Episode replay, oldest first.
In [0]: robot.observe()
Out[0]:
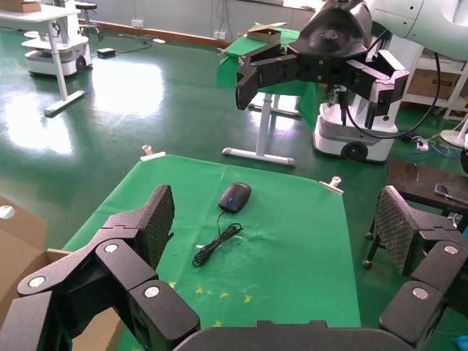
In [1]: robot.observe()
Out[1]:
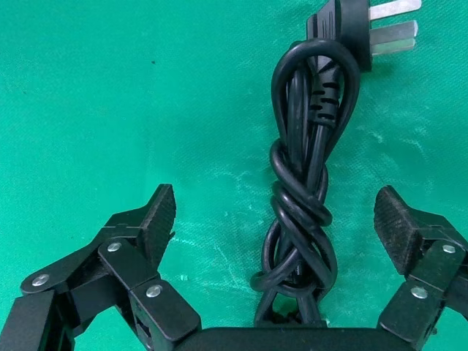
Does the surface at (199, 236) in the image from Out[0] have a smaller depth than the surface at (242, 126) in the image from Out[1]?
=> no
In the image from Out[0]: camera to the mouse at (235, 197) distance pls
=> approximately 797mm
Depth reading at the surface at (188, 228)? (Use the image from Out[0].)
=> approximately 732mm
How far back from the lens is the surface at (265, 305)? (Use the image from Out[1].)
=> approximately 170mm
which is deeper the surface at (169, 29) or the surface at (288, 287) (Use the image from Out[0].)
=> the surface at (169, 29)
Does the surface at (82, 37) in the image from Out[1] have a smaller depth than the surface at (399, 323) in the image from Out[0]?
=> no
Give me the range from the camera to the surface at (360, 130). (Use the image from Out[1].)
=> approximately 162mm
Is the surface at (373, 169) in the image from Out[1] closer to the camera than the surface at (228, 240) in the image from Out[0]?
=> yes
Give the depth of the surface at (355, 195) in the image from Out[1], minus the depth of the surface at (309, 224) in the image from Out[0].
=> -581mm
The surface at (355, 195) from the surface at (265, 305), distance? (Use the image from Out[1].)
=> approximately 77mm
